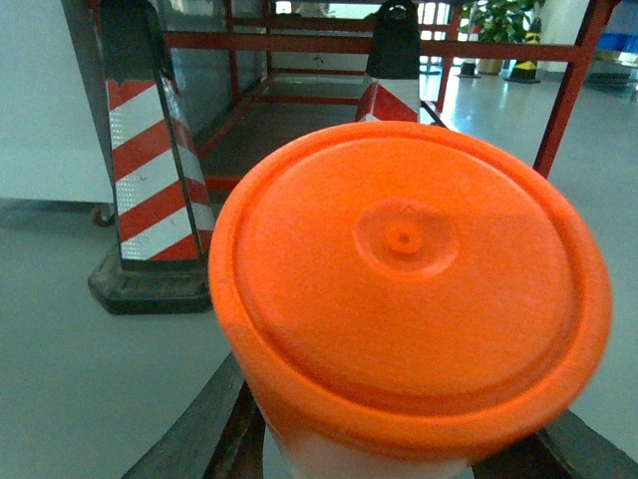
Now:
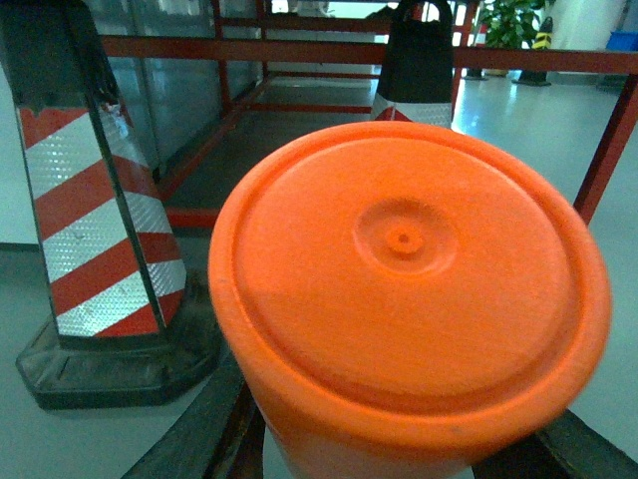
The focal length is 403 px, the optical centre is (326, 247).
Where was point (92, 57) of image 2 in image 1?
[158, 44]
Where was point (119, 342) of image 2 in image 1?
[167, 265]
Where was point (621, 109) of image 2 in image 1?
[563, 90]
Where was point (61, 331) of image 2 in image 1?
[124, 255]
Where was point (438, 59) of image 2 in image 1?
[410, 46]
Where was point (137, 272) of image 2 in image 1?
[184, 208]
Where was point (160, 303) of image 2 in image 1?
[199, 235]
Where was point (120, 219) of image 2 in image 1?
[173, 165]
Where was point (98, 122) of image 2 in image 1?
[162, 91]
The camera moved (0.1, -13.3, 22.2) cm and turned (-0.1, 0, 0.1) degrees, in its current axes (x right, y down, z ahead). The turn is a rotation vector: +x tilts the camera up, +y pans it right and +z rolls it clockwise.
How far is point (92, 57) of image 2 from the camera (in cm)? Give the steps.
Same point in image 1: (158, 44)
Lens distortion: small
With the camera's turn undone = (158, 44) rotated by (0.1, 0, -0.1) degrees = (157, 43)
Disparity in x = 157 - 92 = 65 px
Pixels from centre = 157 - 326 = -169 px
Depth = (focal length · move right - pixels from centre · move ahead) / disparity = (403 · 0.1 - (-169) · 22.2) / 65 = (40.3 - (-3751.8)) / 65 = 3792.1 / 65 = 58.3 cm
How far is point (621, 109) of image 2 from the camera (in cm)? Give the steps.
Same point in image 1: (563, 90)
Lens distortion: small
With the camera's turn undone = (563, 90) rotated by (0.1, 0, -0.1) degrees = (563, 89)
Disparity in x = 563 - 621 = -58 px
Pixels from centre = 563 - 326 = 237 px
Depth = (focal length · move right - pixels from centre · move ahead) / disparity = (403 · 0.1 - 237 · 22.2) / (-58) = (40.3 - 5261.4) / (-58) = -5221.1 / (-58) = 90.0 cm
